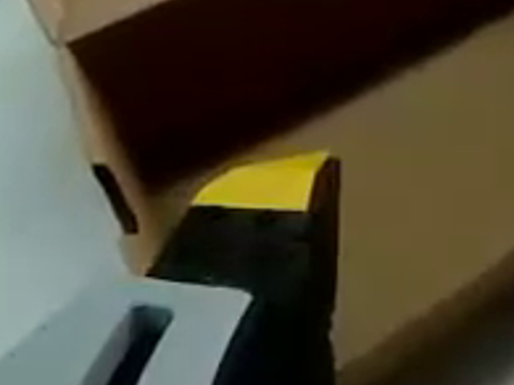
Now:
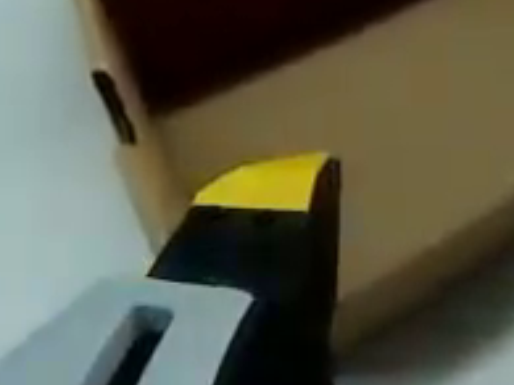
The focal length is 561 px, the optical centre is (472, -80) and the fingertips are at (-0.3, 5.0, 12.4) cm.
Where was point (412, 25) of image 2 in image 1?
[399, 93]
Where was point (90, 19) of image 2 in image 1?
[84, 109]
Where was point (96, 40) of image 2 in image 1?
[91, 130]
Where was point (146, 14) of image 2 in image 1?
[139, 98]
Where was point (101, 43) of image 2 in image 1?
[96, 133]
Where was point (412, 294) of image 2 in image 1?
[405, 357]
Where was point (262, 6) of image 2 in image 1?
[251, 84]
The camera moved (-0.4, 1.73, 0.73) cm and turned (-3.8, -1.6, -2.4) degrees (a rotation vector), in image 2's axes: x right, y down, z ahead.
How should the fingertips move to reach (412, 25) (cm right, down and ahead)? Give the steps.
Match in image 1: (399, 93)
Lens distortion: too large to triangulate
Estimated depth ≈ 28.0 cm
Right of the camera = (x − centre x) × depth ÷ focal length = (412 − 472) × 28.0 ÷ 561 = -3.0 cm
Down from the camera = (y − centre y) × depth ÷ focal length = (25 − (-80)) × 28.0 ÷ 561 = 5.2 cm
From the fingertips = (right, down, depth) − fingertips = (-3.0, 5.2, 28.0) − (-0.3, 5.0, 12.4) = (-2.7, 0.2, 15.6) cm
Between the fingers? no
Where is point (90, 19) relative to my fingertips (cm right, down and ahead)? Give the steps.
Match in image 1: (84, 109)
Lens distortion: too large to triangulate
Estimated depth ≈ 15.3 cm
Right of the camera ≈ -12.7 cm
Down from the camera ≈ 3.3 cm
From the fingertips = (right, down, depth) − fingertips = (-12.7, 3.3, 15.3) − (-0.3, 5.0, 12.4) = (-12.4, -1.7, 2.9) cm
Between the fingers? no
